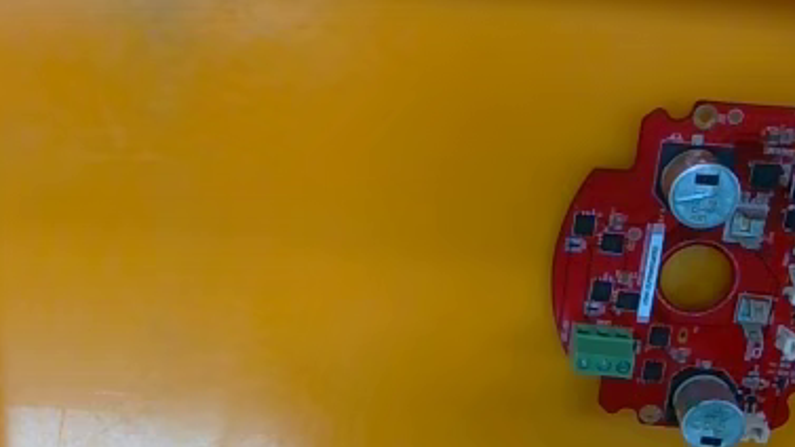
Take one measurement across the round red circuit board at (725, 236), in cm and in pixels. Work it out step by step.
Physical size ≈ 7.7 cm
Endpoints: (725, 106), (725, 389)
Size in pixels = 389 − 106 = 283 px
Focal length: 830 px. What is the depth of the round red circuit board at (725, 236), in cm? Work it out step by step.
Distance from the camera = focal length × physical size / size in pixels = 830 × 7.7 / 283 = 22.6 cm
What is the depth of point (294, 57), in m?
0.20
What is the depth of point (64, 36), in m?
0.20
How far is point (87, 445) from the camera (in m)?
0.25
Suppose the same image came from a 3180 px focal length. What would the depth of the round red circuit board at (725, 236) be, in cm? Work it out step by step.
Distance from the camera = focal length × physical size / size in pixels = 3180 × 7.7 / 283 = 86.5 cm
